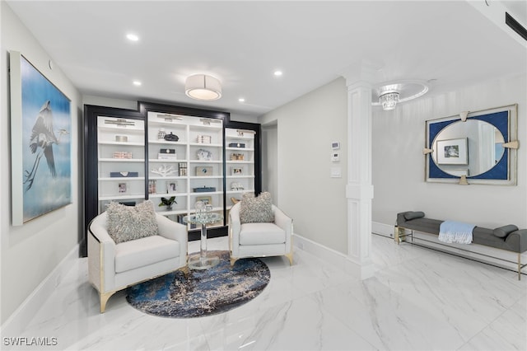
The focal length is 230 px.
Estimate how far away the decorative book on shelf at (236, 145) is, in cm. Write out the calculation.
Opposite edges: (228, 144), (245, 145)
True size ≈ 36.7 cm
Size in pixels = √((245 - 228)² + (145 - 144)²) = 17 px
Distance = focal length · true size / size in pixels = 230 · 36.7 / 17 = 496.5 cm
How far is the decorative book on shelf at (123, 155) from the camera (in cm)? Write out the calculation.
Opposite edges: (113, 154), (132, 155)
True size ≈ 32.7 cm
Size in pixels = √((132 - 113)² + (155 - 154)²) = 19 px
Distance = focal length · true size / size in pixels = 230 · 32.7 / 19 = 395.8 cm
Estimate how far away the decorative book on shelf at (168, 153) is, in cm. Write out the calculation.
Opposite edges: (157, 154), (176, 154)
True size ≈ 35.8 cm
Size in pixels = 176 - 157 = 19 px
Distance = focal length · true size / size in pixels = 230 · 35.8 / 19 = 433.4 cm
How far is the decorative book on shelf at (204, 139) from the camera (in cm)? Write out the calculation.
Opposite edges: (195, 139), (211, 139)
True size ≈ 32.3 cm
Size in pixels = 211 - 195 = 16 px
Distance = focal length · true size / size in pixels = 230 · 32.3 / 16 = 464.3 cm
